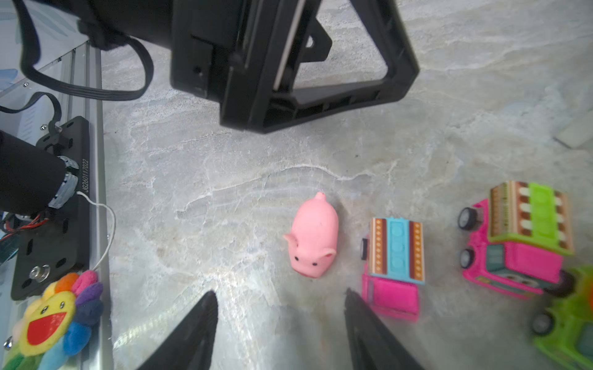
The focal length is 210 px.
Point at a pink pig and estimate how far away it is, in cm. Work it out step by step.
Position in the image: (311, 239)
Endpoints: (295, 270), (331, 206)
Size in the image = sqrt((331 - 295)**2 + (270 - 206)**2) = 73 px
Actual size ~ 4.4 cm
Distance = focal length * actual size / size in the image = 210 * 4.4 / 73 = 12.7 cm
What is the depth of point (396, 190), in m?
0.150
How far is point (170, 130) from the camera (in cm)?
23.4
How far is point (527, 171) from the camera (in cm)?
13.5
